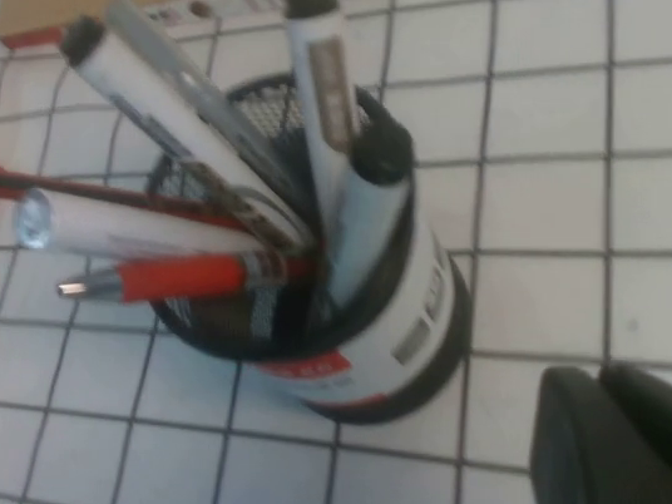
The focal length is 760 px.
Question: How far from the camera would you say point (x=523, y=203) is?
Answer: 30.4 centimeters

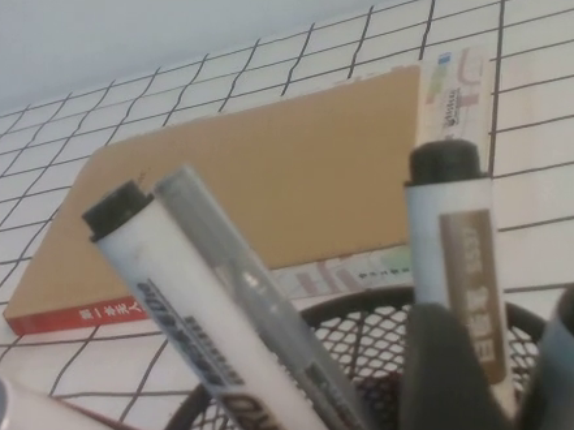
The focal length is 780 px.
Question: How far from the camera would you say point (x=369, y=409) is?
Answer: 17.5 centimeters

